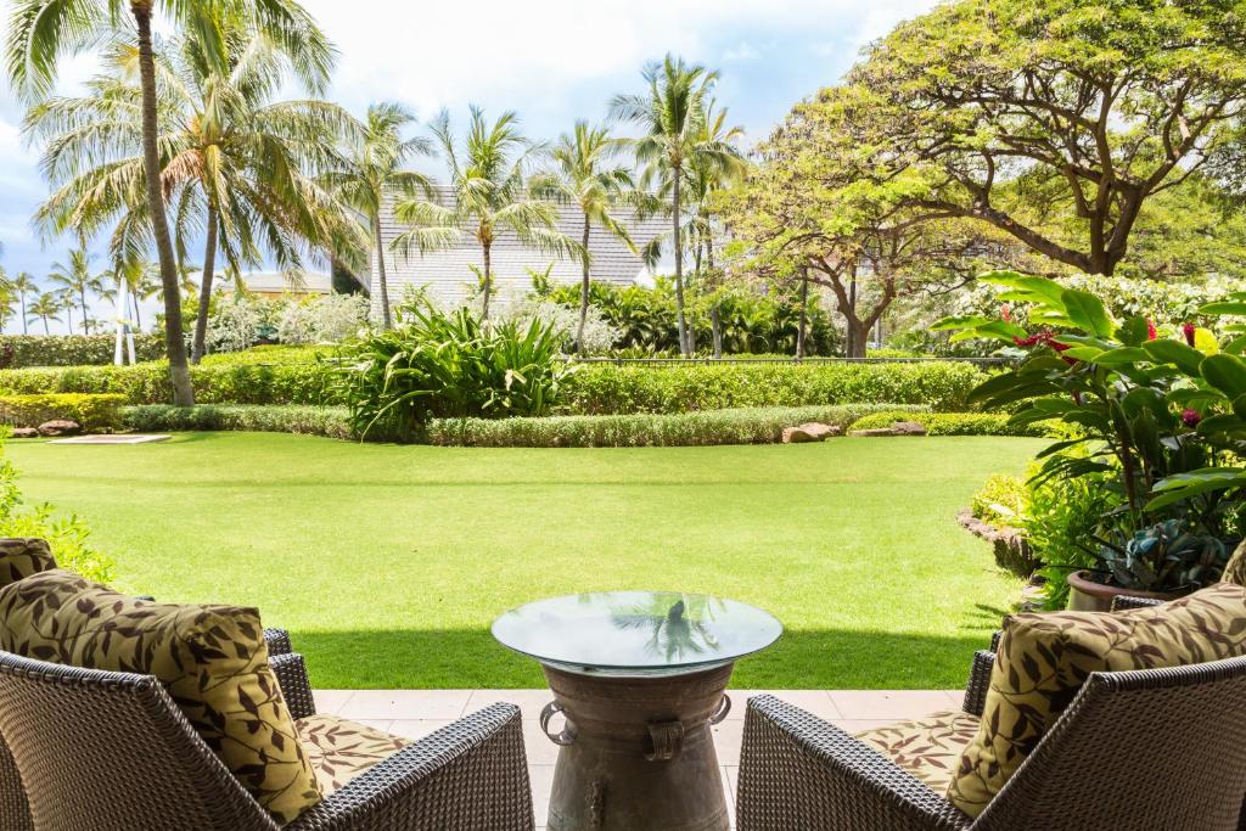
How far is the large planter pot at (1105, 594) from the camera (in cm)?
288.9
